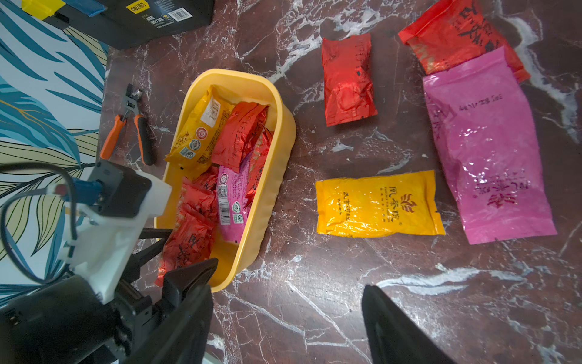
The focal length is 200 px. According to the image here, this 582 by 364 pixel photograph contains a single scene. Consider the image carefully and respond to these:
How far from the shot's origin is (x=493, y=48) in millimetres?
164

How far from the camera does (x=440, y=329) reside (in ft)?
0.63

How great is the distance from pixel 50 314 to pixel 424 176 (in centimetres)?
29.9

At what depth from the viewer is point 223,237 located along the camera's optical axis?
283mm

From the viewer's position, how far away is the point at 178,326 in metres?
0.07

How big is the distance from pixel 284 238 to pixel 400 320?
209 millimetres

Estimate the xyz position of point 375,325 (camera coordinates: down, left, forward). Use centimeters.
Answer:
(5.6, -3.7, 8.4)

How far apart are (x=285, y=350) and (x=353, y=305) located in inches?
4.36

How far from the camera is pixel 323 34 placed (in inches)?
10.50

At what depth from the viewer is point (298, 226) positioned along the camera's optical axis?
0.27 m

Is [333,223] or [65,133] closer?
[333,223]

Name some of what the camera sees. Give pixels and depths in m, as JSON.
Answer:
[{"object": "pink tea bag", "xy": [484, 151], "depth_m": 0.158}, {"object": "box", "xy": [276, 176], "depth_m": 0.250}]

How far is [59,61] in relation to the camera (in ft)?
1.73

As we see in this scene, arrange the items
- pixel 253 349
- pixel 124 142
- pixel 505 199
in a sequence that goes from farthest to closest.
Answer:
pixel 124 142
pixel 253 349
pixel 505 199

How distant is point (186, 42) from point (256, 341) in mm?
495

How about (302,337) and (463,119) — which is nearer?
(463,119)

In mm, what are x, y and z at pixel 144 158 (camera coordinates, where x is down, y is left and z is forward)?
(-38, 281, 407)

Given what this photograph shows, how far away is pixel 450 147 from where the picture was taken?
6.69 inches
